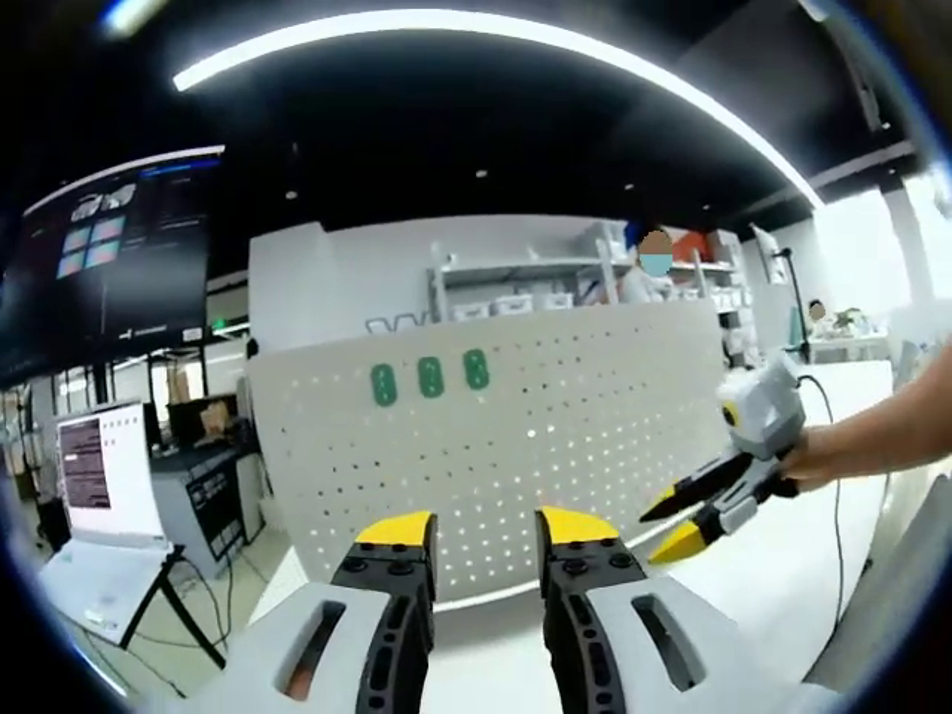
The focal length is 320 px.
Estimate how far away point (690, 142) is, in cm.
185.7
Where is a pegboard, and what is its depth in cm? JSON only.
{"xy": [506, 446], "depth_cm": 35.7}
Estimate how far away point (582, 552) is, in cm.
7.0
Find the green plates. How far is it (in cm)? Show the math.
Pixel: (430, 375)
Edges: (428, 357), (432, 398)
Span in the image = sqrt((432 - 428)**2 + (398 - 357)**2) = 41 px
Real span ~ 4.5 cm
Distance = focal length * real span / span in the image = 320 * 4.5 / 41 = 35.1 cm
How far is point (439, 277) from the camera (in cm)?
221.1
